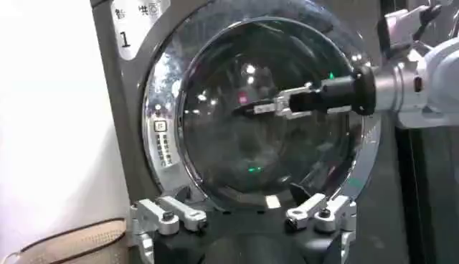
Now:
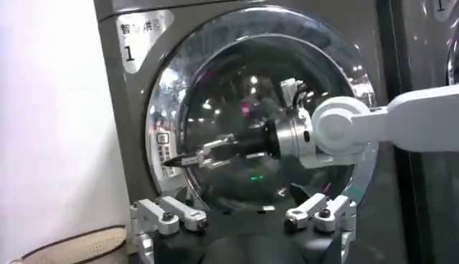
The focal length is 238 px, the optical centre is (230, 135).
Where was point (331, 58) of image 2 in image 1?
[333, 43]
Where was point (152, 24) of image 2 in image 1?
[148, 9]
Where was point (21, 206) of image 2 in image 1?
[19, 199]
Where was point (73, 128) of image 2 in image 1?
[71, 121]
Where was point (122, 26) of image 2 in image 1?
[116, 10]
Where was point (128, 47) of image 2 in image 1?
[123, 33]
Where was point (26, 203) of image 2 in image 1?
[25, 197]
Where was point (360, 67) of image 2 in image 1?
[363, 53]
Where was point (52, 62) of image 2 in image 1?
[48, 53]
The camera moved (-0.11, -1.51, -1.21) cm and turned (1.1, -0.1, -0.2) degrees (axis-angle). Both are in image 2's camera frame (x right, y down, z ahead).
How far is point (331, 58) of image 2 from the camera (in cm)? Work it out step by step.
Match in image 1: (333, 43)
Lens distortion: small
Without the rotation = (333, 43) rotated by (-1.1, 0.1, 0.2) degrees = (333, 49)
Parallax in y = 49 - 58 = -9 px, too small to triangulate
Estimated depth ≈ 54.1 cm
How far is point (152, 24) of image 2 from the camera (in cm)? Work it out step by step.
Match in image 1: (148, 9)
Lens distortion: small
Without the rotation = (148, 9) rotated by (-1.1, 0.1, 0.2) degrees = (150, 15)
Parallax in y = 15 - 24 = -9 px, too small to triangulate
Estimated depth ≈ 49.3 cm
